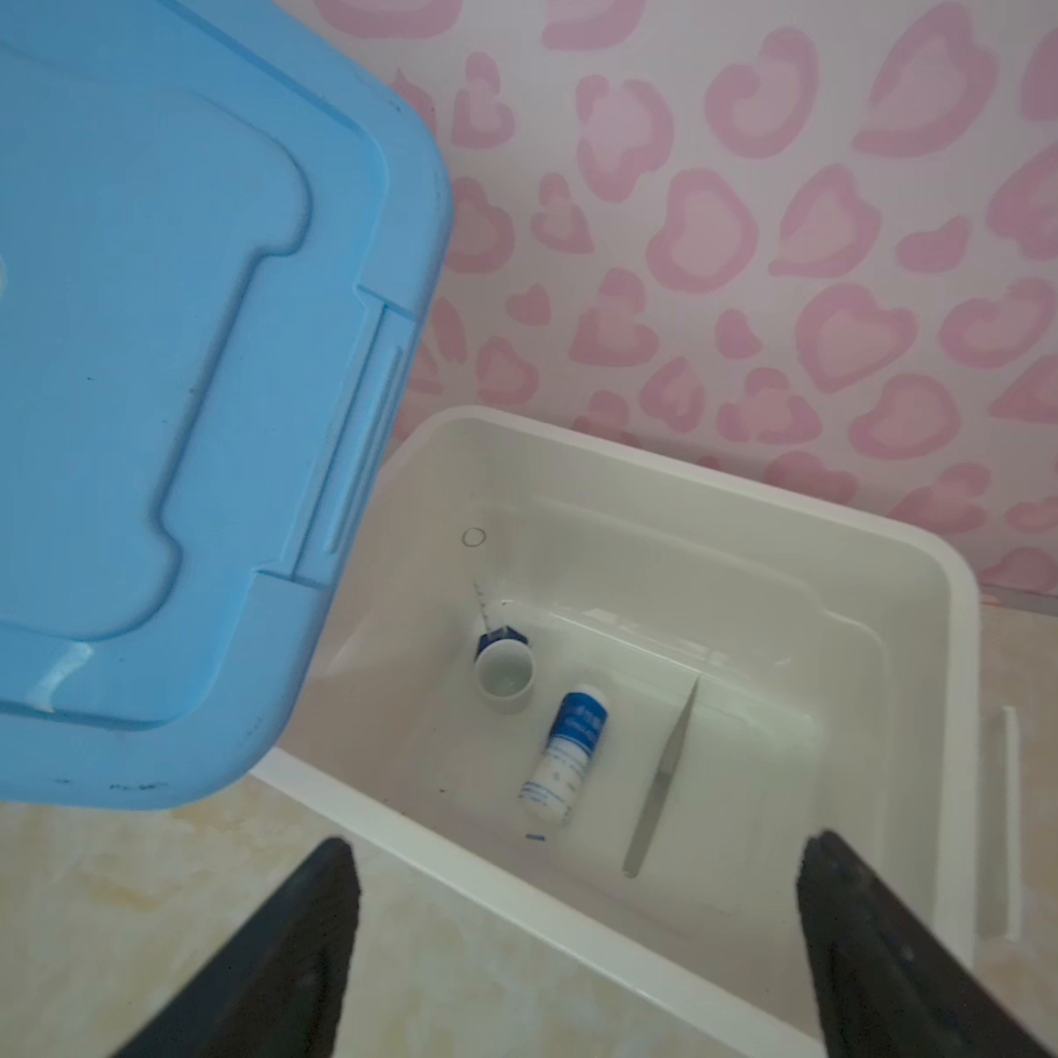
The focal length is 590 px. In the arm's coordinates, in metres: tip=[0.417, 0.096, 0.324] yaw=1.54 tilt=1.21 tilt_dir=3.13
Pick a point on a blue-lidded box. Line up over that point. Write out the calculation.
Blue-lidded box: at (51, 494)
Spot straight below the gripper: (593, 1036)
Error right in the image ≈ -0.144 m
Error up in the image ≈ 0.093 m
Image right, in the arm's axes = (cos(yaw), sin(yaw)) = (cos(1.54), sin(1.54)) = (0.031, 1.000)
Image up, in the arm's axes = (-sin(yaw), cos(yaw)) = (-1.000, 0.031)
Move = error right × image right + error up × image up = -0.144 × (0.031, 1.000) + 0.093 × (-1.000, 0.031) = (-0.097, -0.141) m
Target = tip + move = (0.417, 0.096) + (-0.097, -0.141) = (0.320, -0.045) m
Length of the move = √((-0.097)² + (-0.141)²) = 0.171 m
Lined up before the move (within 0.02 m)? 0.171 ≥ 0.02, so no
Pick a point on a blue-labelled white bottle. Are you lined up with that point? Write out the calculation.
Blue-labelled white bottle: at (556, 780)
Spot straight below the gripper: (593, 1036)
Error right in the image ≈ -0.020 m
Error up in the image ≈ 0.118 m
Image right, in the arm's axes = (cos(yaw), sin(yaw)) = (cos(1.54), sin(1.54)) = (0.031, 1.000)
Image up, in the arm's axes = (-sin(yaw), cos(yaw)) = (-1.000, 0.031)
Move = error right × image right + error up × image up = -0.020 × (0.031, 1.000) + 0.118 × (-1.000, 0.031) = (-0.119, -0.016) m
Target = tip + move = (0.417, 0.096) + (-0.119, -0.016) = (0.298, 0.080) m
Length of the move = √((-0.119)² + (-0.016)²) = 0.120 m
Lined up (within 0.02 m)? 0.120 ≥ 0.02, so no
